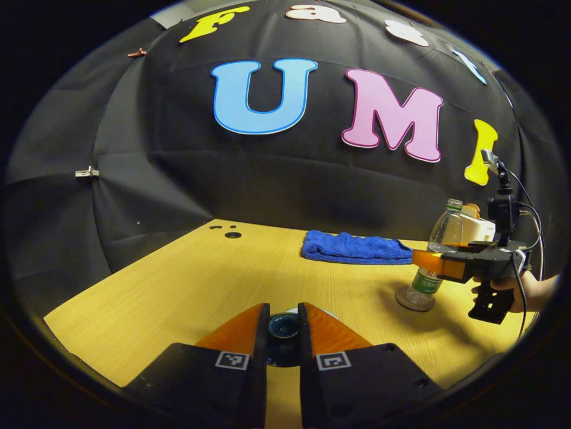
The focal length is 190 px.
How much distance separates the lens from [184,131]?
555mm

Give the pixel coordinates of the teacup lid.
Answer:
[283, 326]

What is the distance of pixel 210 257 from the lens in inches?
18.08

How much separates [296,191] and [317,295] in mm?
389

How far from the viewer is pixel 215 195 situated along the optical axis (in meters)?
0.674

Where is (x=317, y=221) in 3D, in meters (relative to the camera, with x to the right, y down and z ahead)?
(0.111, 0.029, 0.671)

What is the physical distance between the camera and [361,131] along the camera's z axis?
1.642 feet

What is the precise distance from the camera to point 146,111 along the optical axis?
494 mm

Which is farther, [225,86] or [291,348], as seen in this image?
[225,86]

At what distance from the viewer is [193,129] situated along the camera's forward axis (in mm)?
551

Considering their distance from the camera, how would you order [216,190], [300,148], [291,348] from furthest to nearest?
[216,190] → [300,148] → [291,348]

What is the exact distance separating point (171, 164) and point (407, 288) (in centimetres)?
86.5

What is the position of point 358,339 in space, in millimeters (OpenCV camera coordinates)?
(41, 77, 78)

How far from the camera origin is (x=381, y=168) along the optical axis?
1.789 ft

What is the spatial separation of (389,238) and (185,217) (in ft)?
2.661

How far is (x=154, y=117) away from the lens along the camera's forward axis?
52.1 cm

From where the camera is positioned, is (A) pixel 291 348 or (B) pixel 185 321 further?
(B) pixel 185 321

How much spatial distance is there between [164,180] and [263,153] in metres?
0.419
